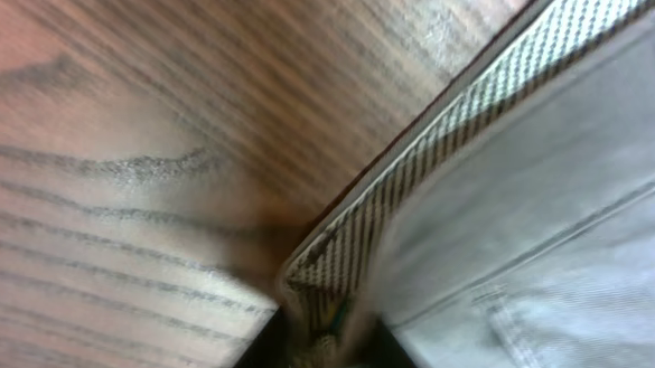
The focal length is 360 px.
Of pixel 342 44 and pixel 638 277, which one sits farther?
pixel 638 277

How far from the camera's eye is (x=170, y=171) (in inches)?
3.17

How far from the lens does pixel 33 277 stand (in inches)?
3.48

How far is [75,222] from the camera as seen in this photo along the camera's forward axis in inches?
3.29

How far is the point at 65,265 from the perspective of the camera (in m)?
0.088

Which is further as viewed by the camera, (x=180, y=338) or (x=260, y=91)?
(x=180, y=338)

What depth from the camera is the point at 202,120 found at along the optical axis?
0.252 feet

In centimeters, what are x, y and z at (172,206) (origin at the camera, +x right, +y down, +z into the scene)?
(-3.6, 0.5, 8.4)

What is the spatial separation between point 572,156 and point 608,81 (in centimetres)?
1.8

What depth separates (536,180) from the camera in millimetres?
88

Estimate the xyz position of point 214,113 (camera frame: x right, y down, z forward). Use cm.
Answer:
(-2.4, -1.5, 7.6)

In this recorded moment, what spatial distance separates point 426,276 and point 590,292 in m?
0.051

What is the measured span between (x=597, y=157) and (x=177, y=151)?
0.098 meters

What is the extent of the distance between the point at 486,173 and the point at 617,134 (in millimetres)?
32

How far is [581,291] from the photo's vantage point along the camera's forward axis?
0.103 metres

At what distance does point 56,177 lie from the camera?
3.12 inches

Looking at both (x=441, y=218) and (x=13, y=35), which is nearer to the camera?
(x=13, y=35)

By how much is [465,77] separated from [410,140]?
17 millimetres

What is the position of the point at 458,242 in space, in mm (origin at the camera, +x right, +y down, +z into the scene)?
(34, 15, 93)

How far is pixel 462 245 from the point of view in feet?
0.308

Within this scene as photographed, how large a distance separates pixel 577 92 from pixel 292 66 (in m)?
0.063
